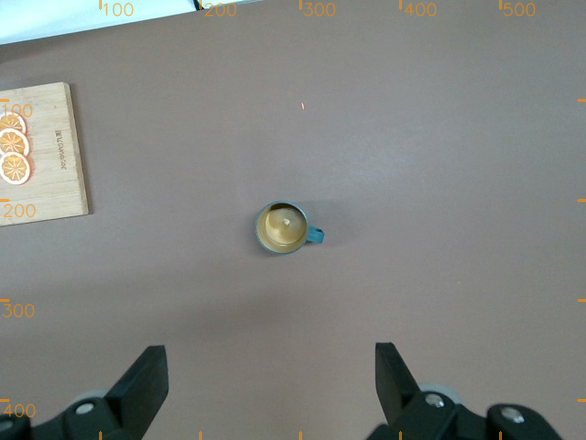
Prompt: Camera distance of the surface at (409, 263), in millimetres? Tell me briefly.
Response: Somewhere near 617 mm.

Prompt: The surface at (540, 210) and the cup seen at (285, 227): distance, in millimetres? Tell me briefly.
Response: Roughly 438 mm.

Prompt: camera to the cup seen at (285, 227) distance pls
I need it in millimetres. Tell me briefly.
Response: Roughly 621 mm from the viewpoint.

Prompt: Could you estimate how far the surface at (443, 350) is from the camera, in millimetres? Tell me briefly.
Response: I'd say 625 mm.

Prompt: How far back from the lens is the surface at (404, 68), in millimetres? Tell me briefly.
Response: 594 mm or so.

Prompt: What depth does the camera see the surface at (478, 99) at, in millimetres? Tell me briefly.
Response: Depth: 591 mm.

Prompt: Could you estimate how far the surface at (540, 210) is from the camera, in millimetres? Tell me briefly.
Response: It's about 599 mm away.

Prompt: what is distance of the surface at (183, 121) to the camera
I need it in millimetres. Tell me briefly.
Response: Looks like 619 mm.

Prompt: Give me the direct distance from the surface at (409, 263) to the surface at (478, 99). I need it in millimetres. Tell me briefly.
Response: Best guess: 300 mm.

